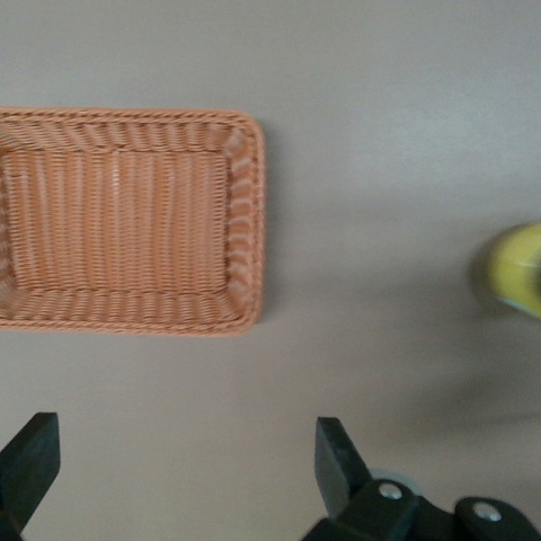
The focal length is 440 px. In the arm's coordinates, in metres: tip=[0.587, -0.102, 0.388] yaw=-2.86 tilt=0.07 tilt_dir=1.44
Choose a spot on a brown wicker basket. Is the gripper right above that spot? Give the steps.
Brown wicker basket: pixel (107, 220)
Where the gripper would land: (215, 278)
Error right in the picture ≈ -0.133 m
Error up in the picture ≈ 0.075 m
Picture right, in the arm's axes = (cos(yaw), sin(yaw)) = (cos(-2.86), sin(-2.86)) = (-0.961, -0.278)
Picture up, in the arm's axes = (-sin(yaw), cos(yaw)) = (0.278, -0.961)
Move = error right × picture right + error up × picture up = -0.133 × (-0.961, -0.278) + 0.075 × (0.278, -0.961) = (0.149, -0.035) m
New position = tip + move = (0.587, -0.102) + (0.149, -0.035) = (0.736, -0.137) m
Length of the move = √(0.149² + (-0.035)²) = 0.153 m
Lined up (within 0.02 m)? 0.153 ≥ 0.02, so no
